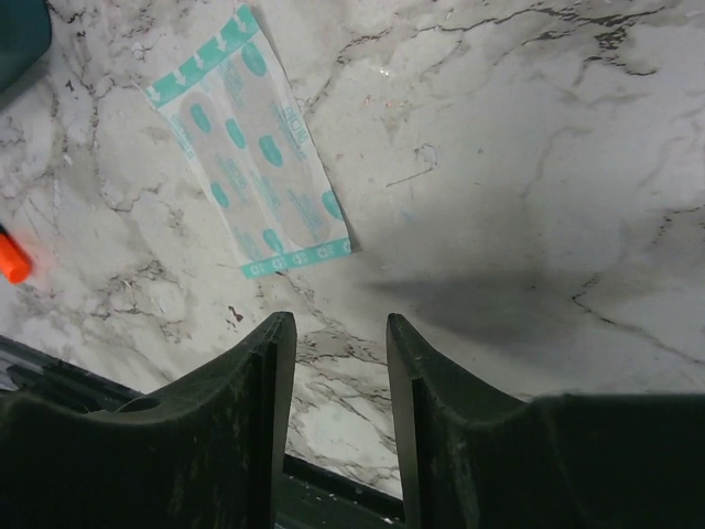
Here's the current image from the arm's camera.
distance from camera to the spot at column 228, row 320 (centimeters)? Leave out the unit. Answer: 22.3
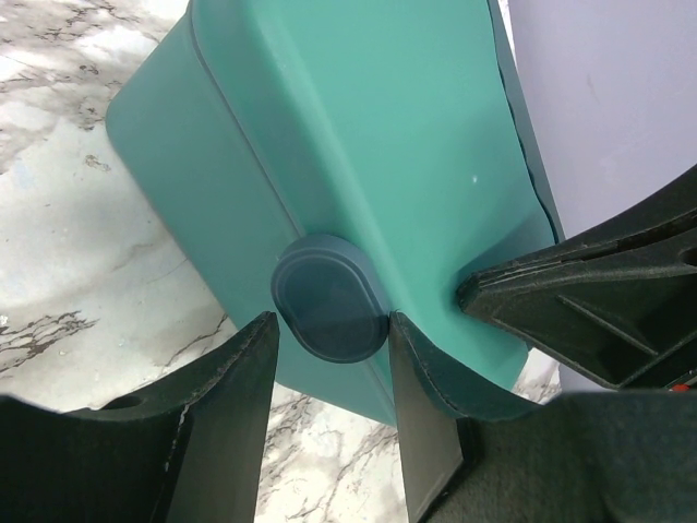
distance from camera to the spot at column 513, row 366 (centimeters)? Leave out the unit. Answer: 21.1
